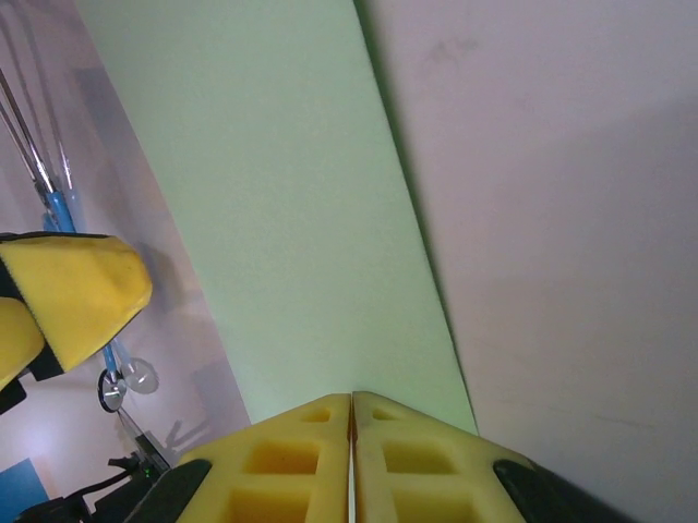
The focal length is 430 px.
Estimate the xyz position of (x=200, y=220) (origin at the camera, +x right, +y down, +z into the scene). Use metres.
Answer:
(-0.044, -0.012, 0.129)

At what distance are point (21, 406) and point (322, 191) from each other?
0.74 meters

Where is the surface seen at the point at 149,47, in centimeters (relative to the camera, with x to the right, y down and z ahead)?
(-5.2, -5.7, 11.3)

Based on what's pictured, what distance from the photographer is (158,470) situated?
17.77 inches

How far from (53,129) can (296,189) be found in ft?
0.87

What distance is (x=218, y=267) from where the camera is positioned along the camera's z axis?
0.13 metres

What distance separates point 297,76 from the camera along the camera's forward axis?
2.79 inches

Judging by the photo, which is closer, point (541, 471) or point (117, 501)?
point (541, 471)

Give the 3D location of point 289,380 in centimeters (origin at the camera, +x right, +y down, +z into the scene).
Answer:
(-1.6, 3.3, 12.0)

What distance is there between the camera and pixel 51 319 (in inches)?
6.66

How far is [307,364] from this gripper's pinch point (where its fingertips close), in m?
0.02

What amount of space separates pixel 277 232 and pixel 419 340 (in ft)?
0.14

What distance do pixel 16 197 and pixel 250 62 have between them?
69.1 cm

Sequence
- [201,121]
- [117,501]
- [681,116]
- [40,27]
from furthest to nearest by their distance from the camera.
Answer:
1. [117,501]
2. [40,27]
3. [201,121]
4. [681,116]

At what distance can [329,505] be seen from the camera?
5.4cm

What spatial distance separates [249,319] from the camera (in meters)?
0.13

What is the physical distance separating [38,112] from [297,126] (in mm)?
297

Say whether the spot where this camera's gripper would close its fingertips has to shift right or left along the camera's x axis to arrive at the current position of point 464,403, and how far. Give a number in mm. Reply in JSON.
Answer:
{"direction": "right", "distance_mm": 17}

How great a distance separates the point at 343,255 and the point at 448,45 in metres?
0.04

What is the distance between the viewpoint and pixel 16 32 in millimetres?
247

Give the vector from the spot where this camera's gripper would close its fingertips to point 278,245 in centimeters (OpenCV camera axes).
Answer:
(-1.7, -3.7, 0.2)

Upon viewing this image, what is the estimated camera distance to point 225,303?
0.452 feet

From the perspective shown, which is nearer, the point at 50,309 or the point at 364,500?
the point at 364,500

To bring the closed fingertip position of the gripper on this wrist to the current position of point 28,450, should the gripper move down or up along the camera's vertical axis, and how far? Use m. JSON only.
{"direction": "down", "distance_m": 0.240}

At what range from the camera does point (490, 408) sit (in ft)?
0.21

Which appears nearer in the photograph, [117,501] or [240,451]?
[240,451]

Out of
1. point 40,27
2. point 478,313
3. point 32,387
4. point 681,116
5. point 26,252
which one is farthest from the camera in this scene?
point 32,387
